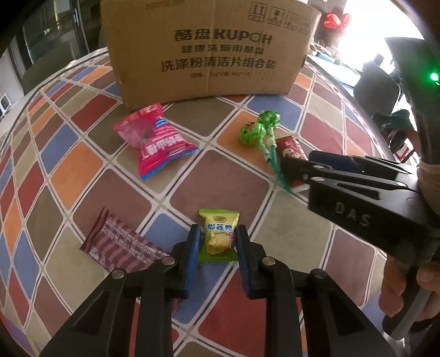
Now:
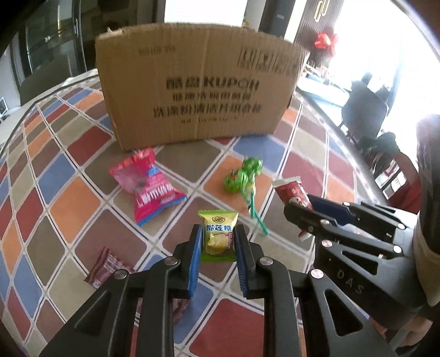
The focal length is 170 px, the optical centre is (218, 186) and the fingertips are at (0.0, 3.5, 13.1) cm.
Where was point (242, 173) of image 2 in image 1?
[259, 125]
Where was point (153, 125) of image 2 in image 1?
[160, 80]
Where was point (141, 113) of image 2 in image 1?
[148, 67]
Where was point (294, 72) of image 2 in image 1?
[307, 30]
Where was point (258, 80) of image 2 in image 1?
[271, 35]
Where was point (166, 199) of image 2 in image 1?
[175, 151]
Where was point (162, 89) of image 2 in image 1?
[170, 41]
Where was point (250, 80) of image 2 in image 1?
[262, 35]
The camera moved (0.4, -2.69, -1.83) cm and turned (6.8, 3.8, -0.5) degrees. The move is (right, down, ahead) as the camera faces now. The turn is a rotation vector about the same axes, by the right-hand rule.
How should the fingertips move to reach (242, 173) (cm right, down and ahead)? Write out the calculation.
In image 1: (259, 125)
Lens distortion: too large to triangulate
Depth ≈ 17.6 cm
Right of the camera = (x - centre x) * depth / focal length = (242 - 218) * 17.6 / 170 = 2.5 cm
Down from the camera = (y - centre y) * depth / focal length = (173 - 186) * 17.6 / 170 = -1.3 cm
From the fingertips = (right, down, depth) - fingertips = (2.5, -1.3, 17.6) - (0.0, 3.5, 13.1) = (2.5, -4.8, 4.5) cm
Between the fingers? no
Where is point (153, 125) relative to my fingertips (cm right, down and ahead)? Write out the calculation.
In image 1: (160, 80)
Lens distortion: too large to triangulate
Depth ≈ 17.4 cm
Right of the camera ≈ -7.4 cm
Down from the camera ≈ -7.0 cm
From the fingertips = (right, down, depth) - fingertips = (-7.4, -7.0, 17.4) - (0.0, 3.5, 13.1) = (-7.4, -10.5, 4.3) cm
Between the fingers? no
